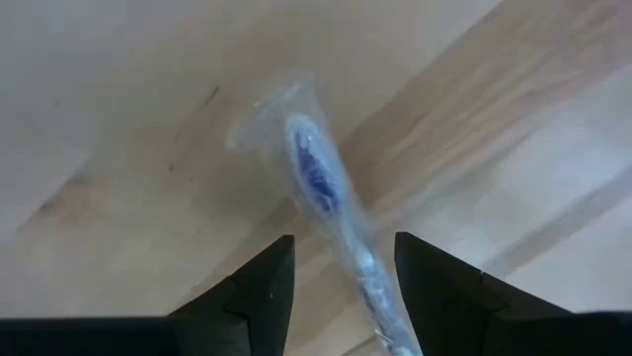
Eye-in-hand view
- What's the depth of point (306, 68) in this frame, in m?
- 0.095 m
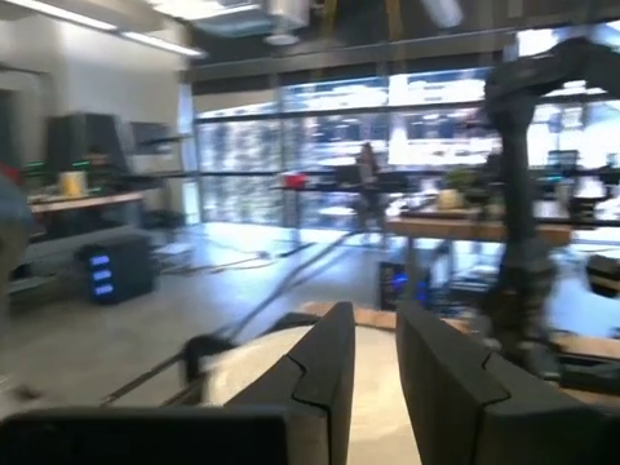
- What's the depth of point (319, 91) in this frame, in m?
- 4.817 m
